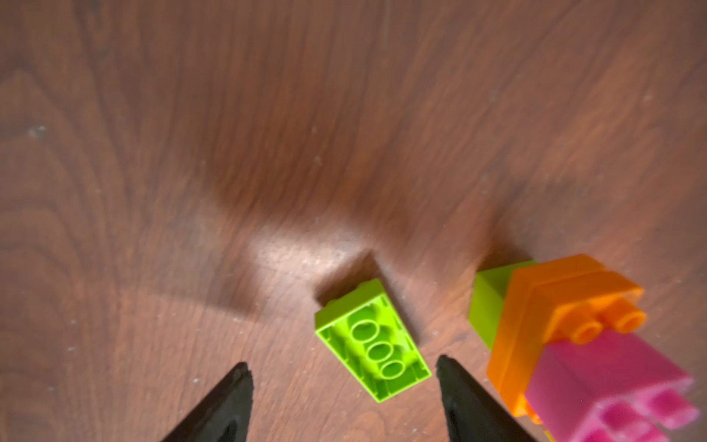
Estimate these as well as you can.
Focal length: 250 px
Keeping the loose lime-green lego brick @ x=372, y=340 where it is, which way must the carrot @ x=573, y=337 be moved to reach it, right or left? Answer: left
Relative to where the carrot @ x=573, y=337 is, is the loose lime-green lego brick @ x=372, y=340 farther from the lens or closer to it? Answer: farther
